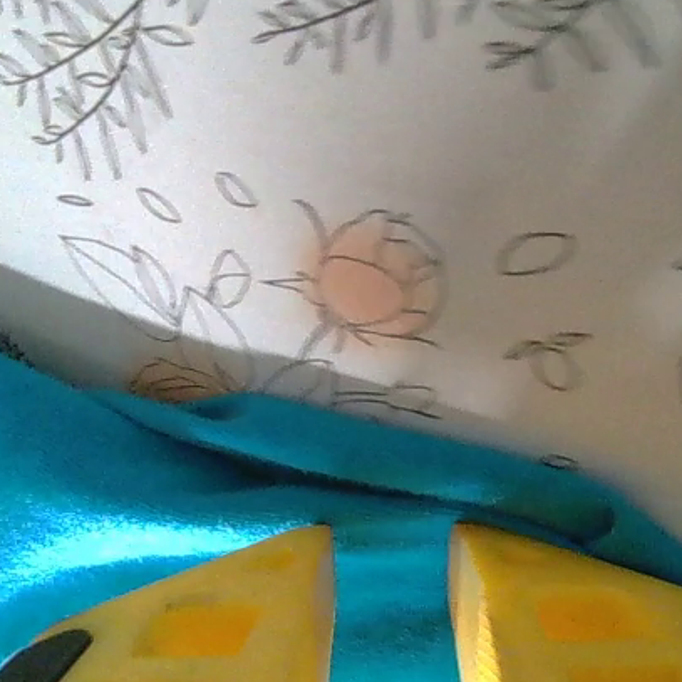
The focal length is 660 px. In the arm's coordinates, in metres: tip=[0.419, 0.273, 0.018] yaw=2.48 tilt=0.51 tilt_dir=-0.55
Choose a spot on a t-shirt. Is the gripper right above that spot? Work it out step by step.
T-shirt: at (49, 475)
Where the gripper would land: (398, 552)
Error right in the picture: about -0.059 m
Error up in the picture: about 0.000 m
Picture right, in the arm's axes = (cos(yaw), sin(yaw)) = (cos(2.48), sin(2.48)) = (-0.789, 0.614)
Picture up, in the arm's axes = (-sin(yaw), cos(yaw)) = (-0.614, -0.789)
Move = error right * picture right + error up * picture up = -0.059 * (-0.789, 0.614) + 0.000 * (-0.614, -0.789) = (0.047, -0.036) m
New position = tip + move = (0.419, 0.273) + (0.047, -0.036) = (0.466, 0.237) m
Length of the move = sqrt(0.047^2 + (-0.036)^2) = 0.059 m
Lined up (within 0.02 m)? 0.059 >= 0.02, so no
